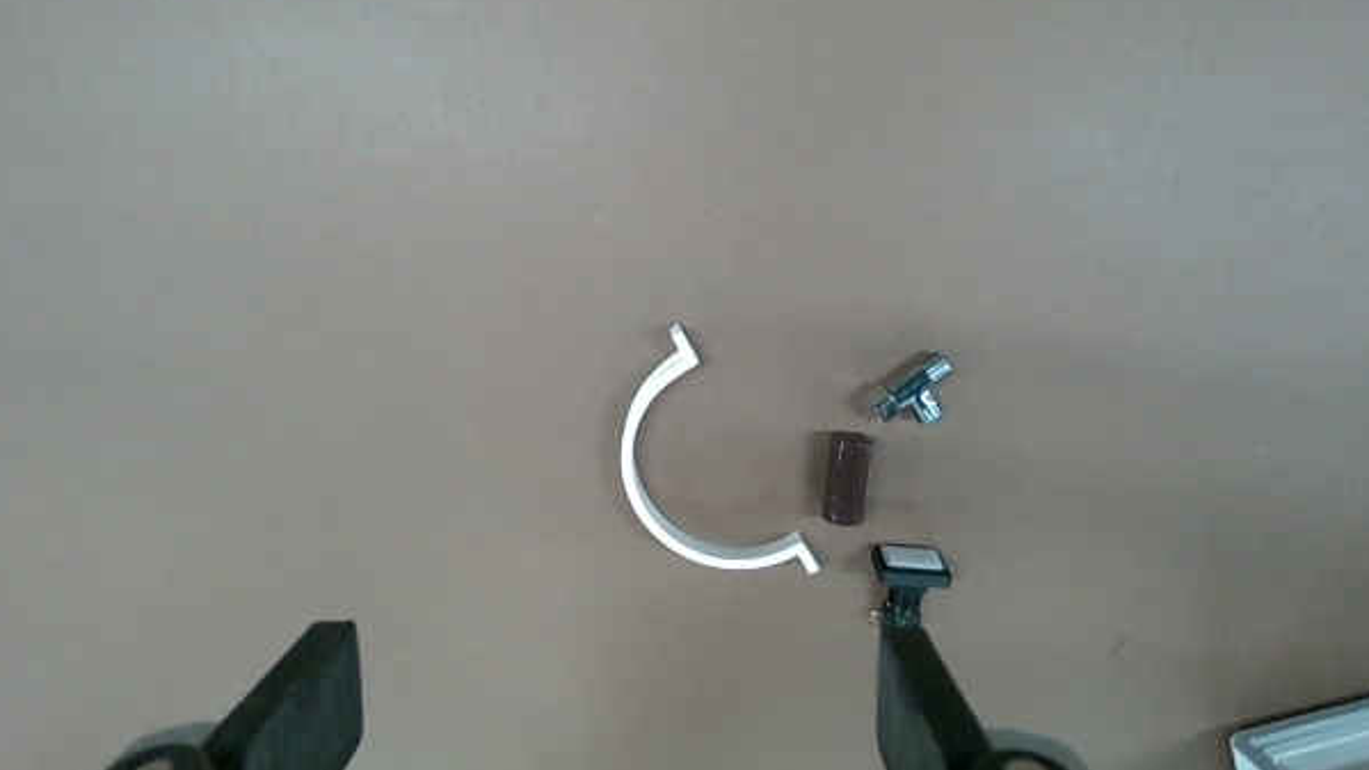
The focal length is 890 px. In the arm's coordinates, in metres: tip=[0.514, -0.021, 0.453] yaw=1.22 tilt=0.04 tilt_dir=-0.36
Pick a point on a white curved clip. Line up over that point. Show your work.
White curved clip: at (679, 364)
Going straight down, the gripper lands at: (660, 343)
Gap right in the image ~ 0.013 m
Gap up in the image ~ -0.012 m
Image right, in the arm's axes = (cos(yaw), sin(yaw)) = (cos(1.22), sin(1.22)) = (0.344, 0.939)
Image up, in the arm's axes = (-sin(yaw), cos(yaw)) = (-0.939, 0.344)
Move = gap right * image right + gap up * image up = 0.013 * (0.344, 0.939) + (-0.012) * (-0.939, 0.344) = (0.016, 0.008) m
Target = tip + move = (0.514, -0.021) + (0.016, 0.008) = (0.530, -0.013) m
Length of the move = sqrt(0.016**2 + 0.008**2) = 0.018 m
Lined up before the move (within 0.02 m)? 0.018 < 0.02, so yes
